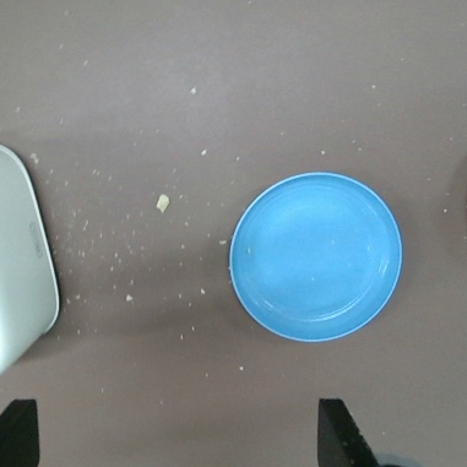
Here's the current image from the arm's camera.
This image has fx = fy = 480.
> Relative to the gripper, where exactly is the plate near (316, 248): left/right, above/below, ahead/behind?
Right: 13.5 centimeters / up: 0.6 centimeters / forward: 39.7 centimeters
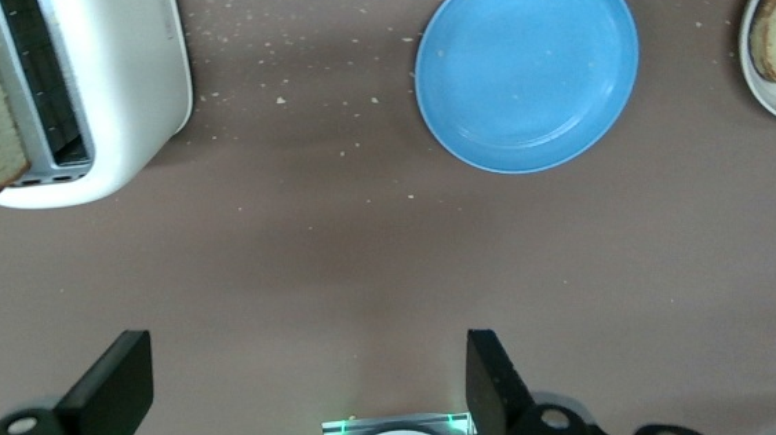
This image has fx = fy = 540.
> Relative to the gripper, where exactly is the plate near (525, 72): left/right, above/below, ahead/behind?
Right: 17.7 centimeters / up: 9.6 centimeters / forward: 34.0 centimeters
